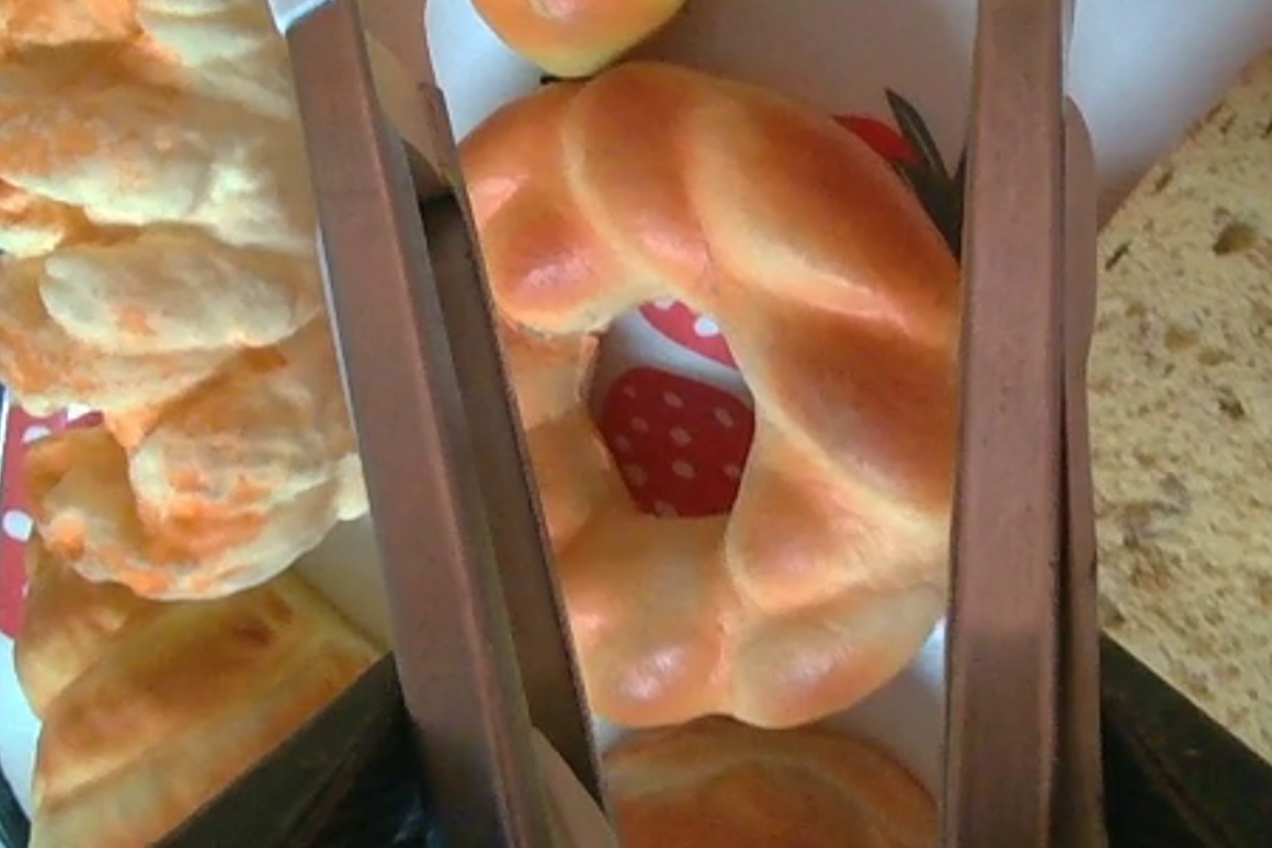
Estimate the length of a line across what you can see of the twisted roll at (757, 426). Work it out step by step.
Actual size ≈ 9.6 cm
Opposite edges: (674, 68), (825, 715)
Size in the image = sqrt((825 - 674)^2 + (715 - 68)^2) = 664 px
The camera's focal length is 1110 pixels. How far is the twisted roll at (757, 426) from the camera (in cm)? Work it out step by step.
Distance from the camera = focal length * actual size / size in the image = 1110 * 9.6 / 664 = 16.0 cm
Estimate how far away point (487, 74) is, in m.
0.191
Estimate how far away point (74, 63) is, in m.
0.161
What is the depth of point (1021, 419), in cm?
7.6
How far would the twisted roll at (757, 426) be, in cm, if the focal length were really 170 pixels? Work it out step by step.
Distance from the camera = focal length * actual size / size in the image = 170 * 9.6 / 664 = 2.5 cm
